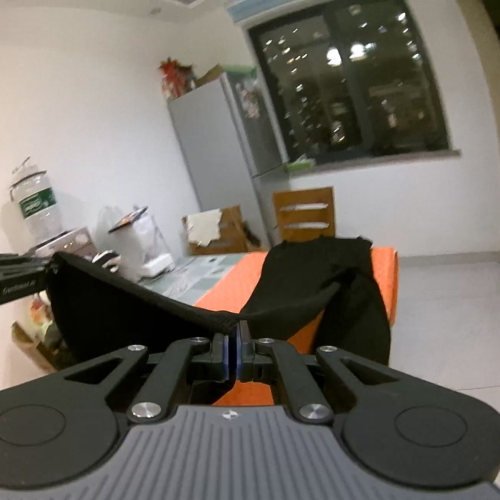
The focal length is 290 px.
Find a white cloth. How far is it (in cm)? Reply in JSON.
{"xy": [202, 226], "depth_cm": 188.3}
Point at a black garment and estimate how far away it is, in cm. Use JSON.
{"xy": [324, 268], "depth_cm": 84.1}
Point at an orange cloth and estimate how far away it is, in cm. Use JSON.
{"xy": [232, 292], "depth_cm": 95.3}
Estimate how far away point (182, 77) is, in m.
1.881
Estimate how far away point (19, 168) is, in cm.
97.6
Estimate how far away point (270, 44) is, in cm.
194.2
